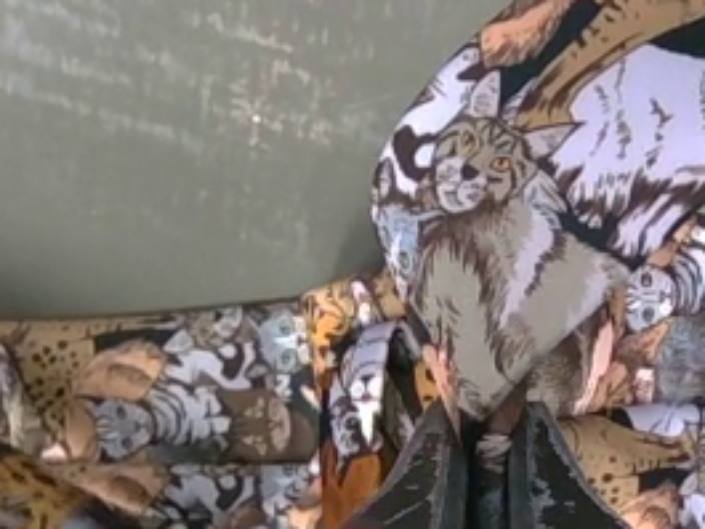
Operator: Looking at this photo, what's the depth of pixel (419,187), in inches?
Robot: about 5.1 in
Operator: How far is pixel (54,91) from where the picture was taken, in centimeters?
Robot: about 19.4 cm
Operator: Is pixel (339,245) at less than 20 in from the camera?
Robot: yes
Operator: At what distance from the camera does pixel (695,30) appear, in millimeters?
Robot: about 132 mm
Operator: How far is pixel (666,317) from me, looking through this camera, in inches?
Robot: about 7.0 in
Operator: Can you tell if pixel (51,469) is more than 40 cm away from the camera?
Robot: no
